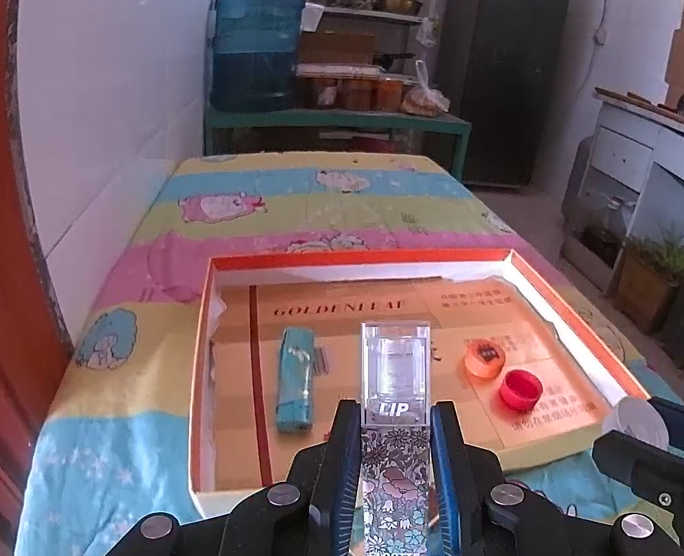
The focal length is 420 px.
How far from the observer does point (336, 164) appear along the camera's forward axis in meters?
0.73

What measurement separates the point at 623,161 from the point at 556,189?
105.2cm

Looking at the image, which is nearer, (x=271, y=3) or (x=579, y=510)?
(x=579, y=510)

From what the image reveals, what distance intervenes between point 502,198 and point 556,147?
0.51 m

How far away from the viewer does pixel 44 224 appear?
262 millimetres

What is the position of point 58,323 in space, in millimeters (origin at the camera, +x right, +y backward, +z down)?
(-226, -279, 31)

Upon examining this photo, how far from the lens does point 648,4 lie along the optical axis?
4.554ft

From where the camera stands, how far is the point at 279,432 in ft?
0.79

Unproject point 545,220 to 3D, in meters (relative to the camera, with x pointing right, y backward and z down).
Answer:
(1.057, -2.033, -0.316)

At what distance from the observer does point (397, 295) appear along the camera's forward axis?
37.8 cm

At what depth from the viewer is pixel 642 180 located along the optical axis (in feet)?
3.85

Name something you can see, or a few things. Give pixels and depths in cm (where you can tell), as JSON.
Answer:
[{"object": "clear lip-gloss box", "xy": [395, 410]}, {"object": "orange-rimmed cardboard tray", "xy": [202, 382], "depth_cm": 25.0}, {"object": "red cap", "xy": [521, 387], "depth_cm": 27.7}, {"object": "teal box", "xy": [296, 379], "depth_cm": 26.2}, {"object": "water jug", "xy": [257, 46]}]

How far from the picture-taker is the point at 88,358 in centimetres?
28.4

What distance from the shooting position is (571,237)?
5.245 ft

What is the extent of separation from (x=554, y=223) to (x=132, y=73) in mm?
2097

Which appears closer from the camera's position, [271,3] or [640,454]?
[640,454]

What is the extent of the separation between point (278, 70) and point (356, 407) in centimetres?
121.4

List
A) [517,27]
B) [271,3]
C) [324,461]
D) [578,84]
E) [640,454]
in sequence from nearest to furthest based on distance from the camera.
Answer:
[324,461]
[640,454]
[271,3]
[517,27]
[578,84]
